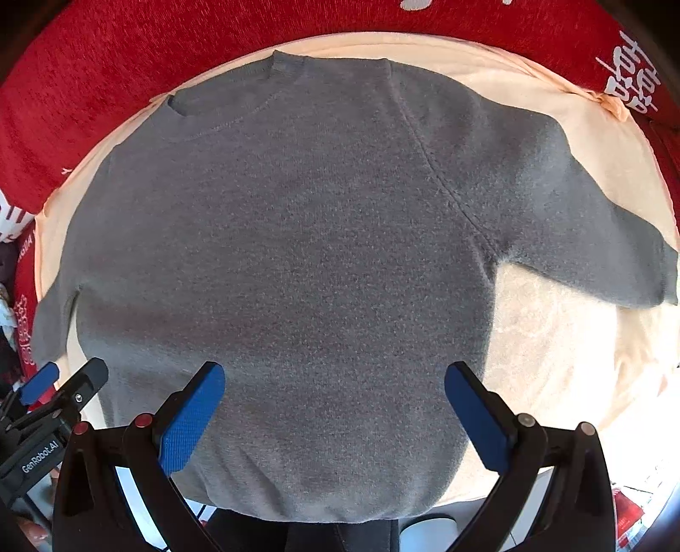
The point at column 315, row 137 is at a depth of 0.21 m.
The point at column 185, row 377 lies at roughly 0.22 m from the camera.
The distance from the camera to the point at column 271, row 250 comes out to 0.21 m.
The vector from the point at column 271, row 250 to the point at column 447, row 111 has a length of 0.22 m.
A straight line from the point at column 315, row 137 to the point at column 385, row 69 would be 0.12 m long.
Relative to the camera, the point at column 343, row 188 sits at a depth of 0.21 m.
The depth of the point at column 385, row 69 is 0.20 m.
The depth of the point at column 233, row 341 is 0.21 m.
